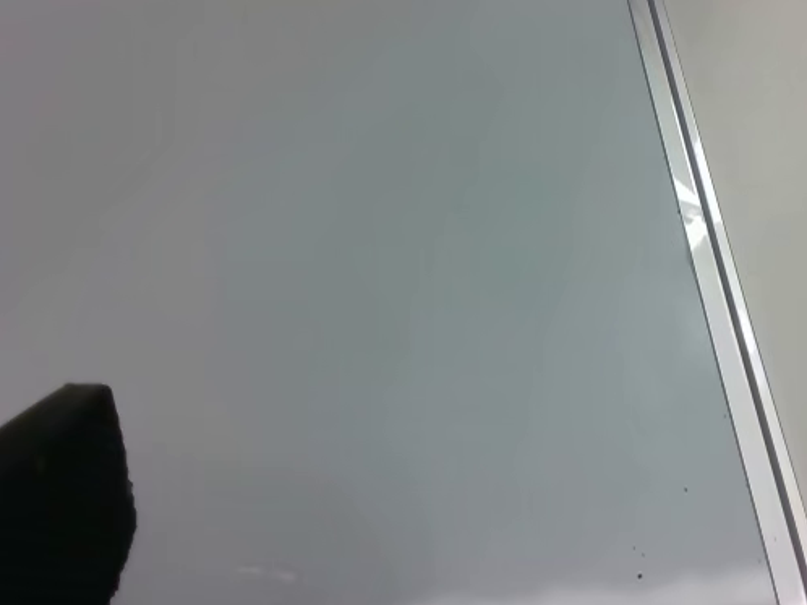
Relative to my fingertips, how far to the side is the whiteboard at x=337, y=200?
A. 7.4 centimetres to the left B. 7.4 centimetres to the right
A
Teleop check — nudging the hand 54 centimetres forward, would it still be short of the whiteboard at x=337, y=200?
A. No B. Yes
A
